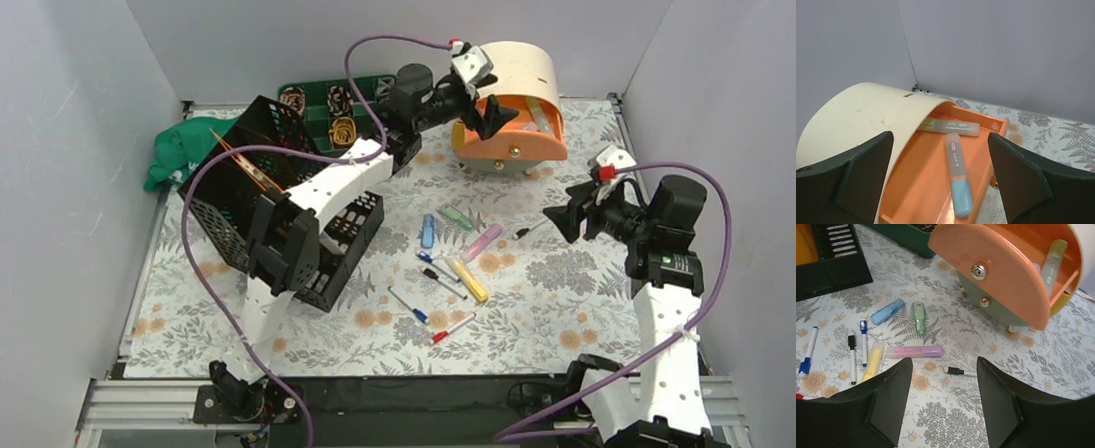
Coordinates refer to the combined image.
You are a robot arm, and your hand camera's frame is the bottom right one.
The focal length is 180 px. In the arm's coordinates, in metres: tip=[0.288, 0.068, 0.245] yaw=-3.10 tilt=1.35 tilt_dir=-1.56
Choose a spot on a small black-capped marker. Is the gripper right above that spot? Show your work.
Small black-capped marker: pixel (957, 371)
Going straight down, the gripper lands at: (932, 402)
Gap right in the picture ~ 0.046 m
Gap up in the picture ~ 0.058 m
Picture right, in the arm's axes = (cos(yaw), sin(yaw)) = (cos(-3.10), sin(-3.10)) = (-0.999, -0.042)
Picture up, in the arm's axes = (-sin(yaw), cos(yaw)) = (0.042, -0.999)
Move = gap right * picture right + gap up * picture up = 0.046 * (-0.999, -0.042) + 0.058 * (0.042, -0.999) = (-0.044, -0.060) m
Target = tip + move = (0.288, 0.068) + (-0.044, -0.060) = (0.244, 0.008) m
Distance to move = sqrt((-0.044)**2 + (-0.060)**2) = 0.074 m
Lined up (within 0.02 m)? 0.074 >= 0.02, so no
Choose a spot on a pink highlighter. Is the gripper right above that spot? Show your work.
Pink highlighter: pixel (915, 351)
Going straight down, the gripper lands at: (932, 402)
Gap right in the picture ~ -0.040 m
Gap up in the picture ~ 0.097 m
Picture right, in the arm's axes = (cos(yaw), sin(yaw)) = (cos(-3.10), sin(-3.10)) = (-0.999, -0.042)
Picture up, in the arm's axes = (-sin(yaw), cos(yaw)) = (0.042, -0.999)
Move = gap right * picture right + gap up * picture up = -0.040 * (-0.999, -0.042) + 0.097 * (0.042, -0.999) = (0.044, -0.095) m
Target = tip + move = (0.288, 0.068) + (0.044, -0.095) = (0.332, -0.027) m
Distance to move = sqrt(0.044**2 + (-0.095)**2) = 0.105 m
Lined up (within 0.02 m)? 0.105 >= 0.02, so no
